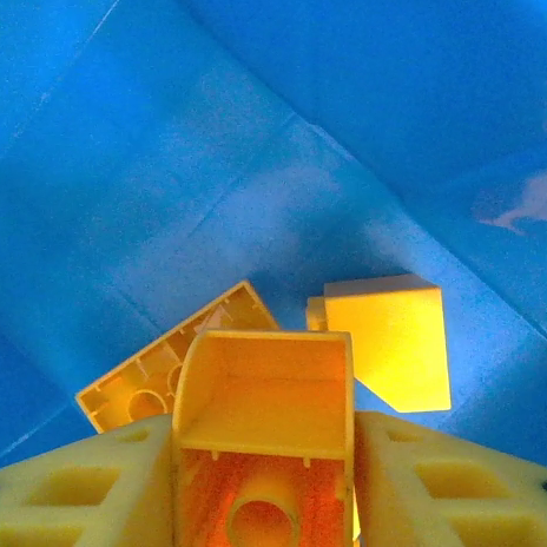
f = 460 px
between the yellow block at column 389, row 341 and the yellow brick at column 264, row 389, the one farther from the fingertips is the yellow block.
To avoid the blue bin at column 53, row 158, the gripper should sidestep right.
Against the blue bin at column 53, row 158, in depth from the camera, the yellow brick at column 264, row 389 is closer.
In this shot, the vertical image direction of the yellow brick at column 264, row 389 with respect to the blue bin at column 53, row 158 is down.
